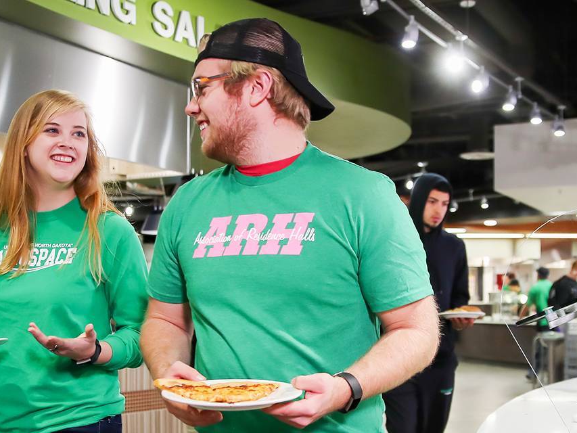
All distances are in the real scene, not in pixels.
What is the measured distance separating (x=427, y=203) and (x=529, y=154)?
5.91m

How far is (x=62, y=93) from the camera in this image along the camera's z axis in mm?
2187

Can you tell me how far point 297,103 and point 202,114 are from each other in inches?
6.8

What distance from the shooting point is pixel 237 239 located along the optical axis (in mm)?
1519

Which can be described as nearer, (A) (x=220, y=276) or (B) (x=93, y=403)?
(A) (x=220, y=276)

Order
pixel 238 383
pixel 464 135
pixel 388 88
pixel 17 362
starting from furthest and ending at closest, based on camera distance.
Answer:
pixel 464 135, pixel 388 88, pixel 17 362, pixel 238 383

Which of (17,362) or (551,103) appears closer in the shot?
(17,362)

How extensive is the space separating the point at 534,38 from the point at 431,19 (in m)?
1.52

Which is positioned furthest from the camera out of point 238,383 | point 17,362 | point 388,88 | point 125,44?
point 388,88

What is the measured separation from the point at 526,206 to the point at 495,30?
34.6 feet

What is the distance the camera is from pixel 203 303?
1.57 metres

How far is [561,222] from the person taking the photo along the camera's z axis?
2.18 m

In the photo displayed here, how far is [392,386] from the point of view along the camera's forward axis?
1435 millimetres

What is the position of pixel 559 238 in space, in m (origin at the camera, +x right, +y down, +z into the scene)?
(0.76, 0.06, 2.52)

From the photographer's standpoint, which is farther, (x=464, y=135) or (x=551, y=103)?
(x=464, y=135)

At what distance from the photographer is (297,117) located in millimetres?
1624

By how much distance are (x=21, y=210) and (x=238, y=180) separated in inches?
29.8

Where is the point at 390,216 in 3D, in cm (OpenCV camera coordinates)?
(17, 0, 151)

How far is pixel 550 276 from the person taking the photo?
9.69ft

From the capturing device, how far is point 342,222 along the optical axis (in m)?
1.49

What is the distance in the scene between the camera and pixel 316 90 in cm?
164

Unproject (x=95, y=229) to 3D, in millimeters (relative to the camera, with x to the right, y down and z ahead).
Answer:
(-449, 31, 2098)

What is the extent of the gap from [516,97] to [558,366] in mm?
4742
